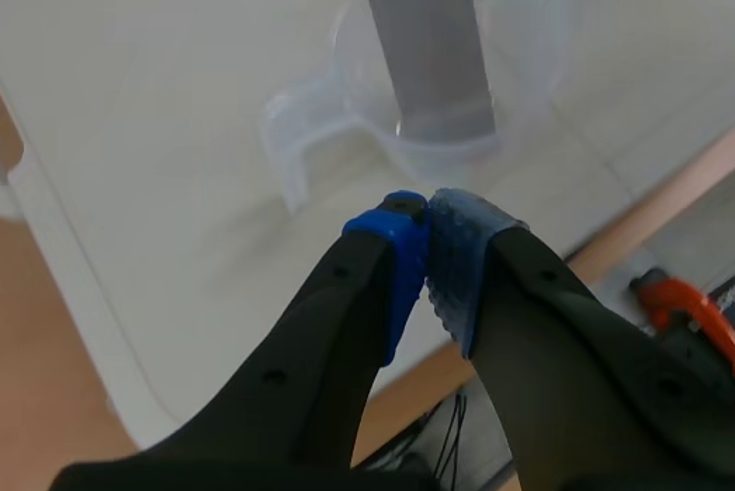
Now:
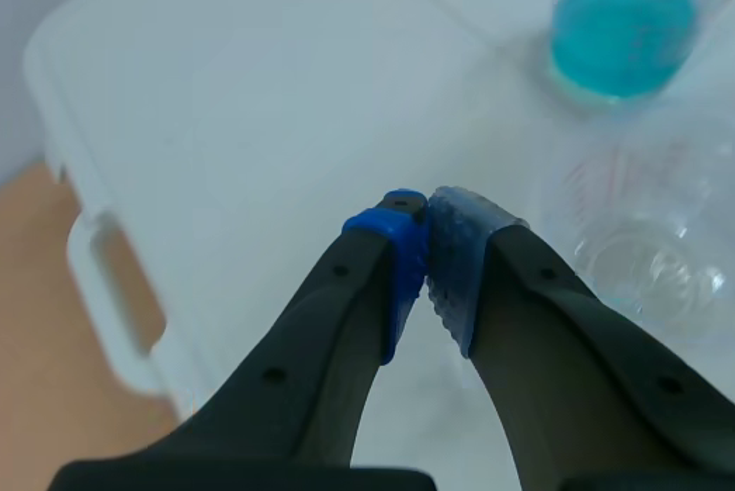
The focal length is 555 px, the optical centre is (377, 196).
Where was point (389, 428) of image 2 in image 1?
[222, 245]
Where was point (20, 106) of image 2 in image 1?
out of view
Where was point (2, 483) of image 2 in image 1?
out of view
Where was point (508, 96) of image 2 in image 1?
out of view
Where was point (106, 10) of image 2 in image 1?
out of view
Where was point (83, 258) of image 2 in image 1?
out of view
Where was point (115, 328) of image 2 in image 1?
out of view
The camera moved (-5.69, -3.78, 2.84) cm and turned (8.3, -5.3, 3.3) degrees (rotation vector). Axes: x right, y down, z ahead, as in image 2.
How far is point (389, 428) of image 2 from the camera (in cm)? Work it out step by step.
Match in image 1: (222, 245)
Lens distortion: small
Corrected for the turn = (222, 245) rotated by (-8.3, 5.3, -3.3) degrees = (278, 333)
Disparity in x = 278 - 389 = -111 px
Pixels from centre = 278 - 377 = -99 px
Depth = (focal length × move right - pixels from centre × move ahead) / disparity = (555 × (-5.69) - (-99) × 2.84) / (-111) = (-3157.95 - (-281.16)) / (-111) = -2876.79 / (-111) = 25.9 cm
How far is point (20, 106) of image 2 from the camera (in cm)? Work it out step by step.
Match in image 1: out of view, so can't triangulate
Depth ≈ 63.7 cm
